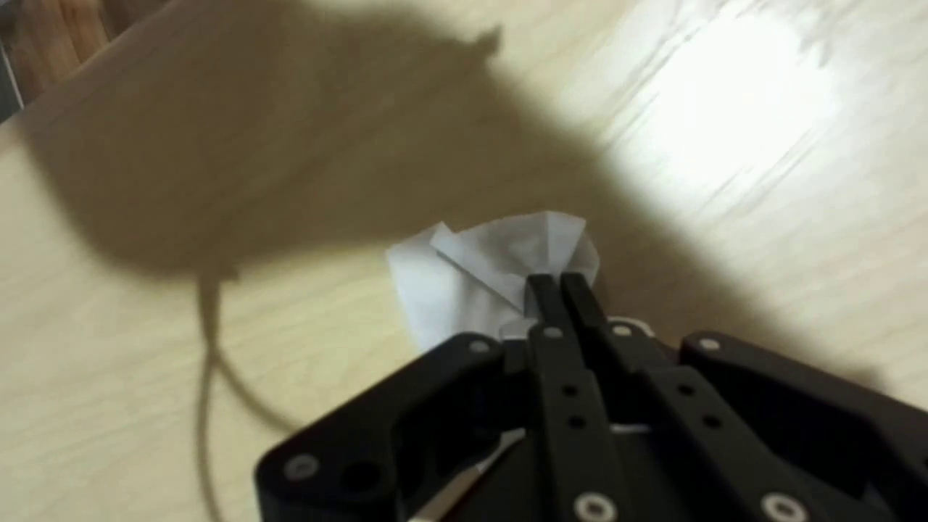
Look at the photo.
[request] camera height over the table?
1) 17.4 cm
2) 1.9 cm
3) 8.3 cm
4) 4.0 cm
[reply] 1) 17.4 cm
